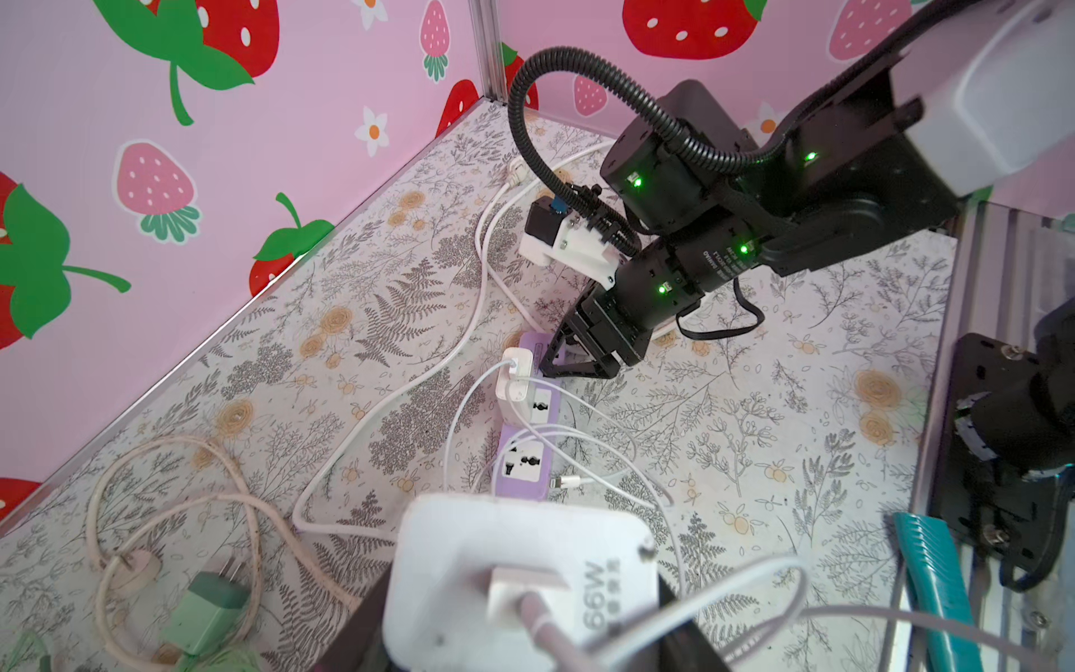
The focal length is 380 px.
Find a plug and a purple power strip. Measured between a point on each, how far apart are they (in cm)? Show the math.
Plug: at (210, 607), depth ≈ 30.8 cm
Purple power strip: at (524, 484), depth ≈ 32.9 cm
Offset in the image plane ≈ 27.1 cm
Depth offset = 32.9 - 30.8 = 2.1 cm
Distance = sqrt(offset in the image plane^2 + depth offset^2) = sqrt(27.1^2 + 2.1^2) = 27.2 cm
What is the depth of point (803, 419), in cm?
35.6
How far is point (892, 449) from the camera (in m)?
0.336
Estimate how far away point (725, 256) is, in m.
0.242
